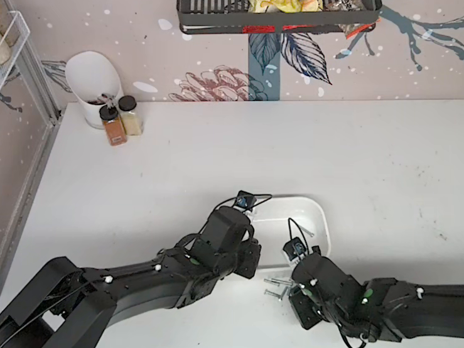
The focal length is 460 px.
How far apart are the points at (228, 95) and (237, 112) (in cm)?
5.2
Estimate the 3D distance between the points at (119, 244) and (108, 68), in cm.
43.5
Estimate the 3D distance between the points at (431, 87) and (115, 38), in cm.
84.3
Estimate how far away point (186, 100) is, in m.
1.27
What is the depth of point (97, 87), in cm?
113.2
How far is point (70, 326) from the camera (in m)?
0.46
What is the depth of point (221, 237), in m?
0.70
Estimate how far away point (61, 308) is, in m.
0.51
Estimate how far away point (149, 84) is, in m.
1.23
